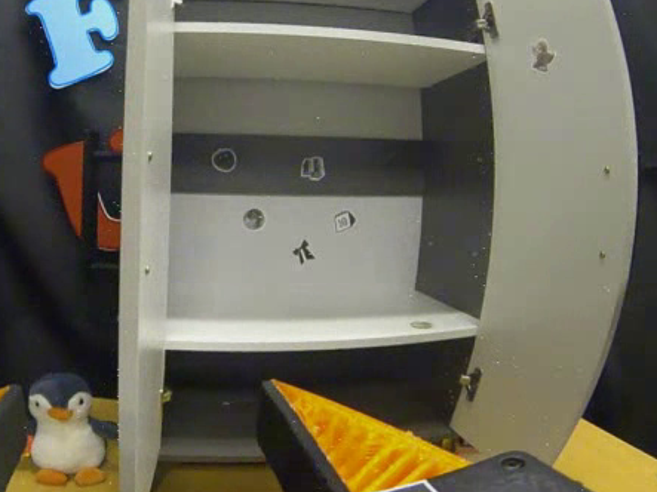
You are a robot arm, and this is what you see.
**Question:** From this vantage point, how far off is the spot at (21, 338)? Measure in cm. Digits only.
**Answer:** 102

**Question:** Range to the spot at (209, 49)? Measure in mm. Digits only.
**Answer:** 596

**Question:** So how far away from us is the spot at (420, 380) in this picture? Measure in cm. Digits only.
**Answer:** 86

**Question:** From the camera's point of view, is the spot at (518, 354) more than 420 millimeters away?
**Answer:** yes

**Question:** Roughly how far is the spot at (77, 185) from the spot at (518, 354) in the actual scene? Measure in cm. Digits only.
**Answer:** 97

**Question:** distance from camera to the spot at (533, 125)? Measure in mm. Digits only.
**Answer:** 561

